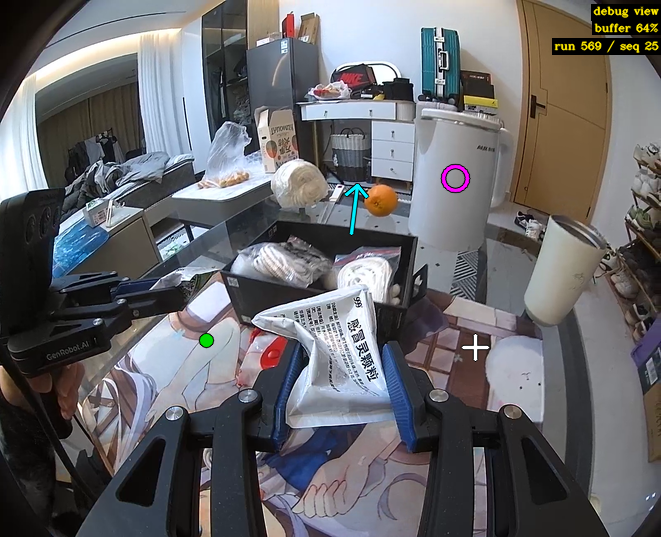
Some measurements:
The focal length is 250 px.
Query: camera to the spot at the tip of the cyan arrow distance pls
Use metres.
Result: 2.077 m.
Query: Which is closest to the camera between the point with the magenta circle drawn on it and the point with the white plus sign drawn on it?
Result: The point with the white plus sign drawn on it.
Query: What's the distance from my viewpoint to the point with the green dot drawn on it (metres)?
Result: 0.251 m.
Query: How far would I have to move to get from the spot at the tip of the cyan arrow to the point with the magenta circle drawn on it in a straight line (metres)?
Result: 1.894 m.
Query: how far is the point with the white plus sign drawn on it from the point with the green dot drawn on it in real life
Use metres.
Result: 0.294 m.
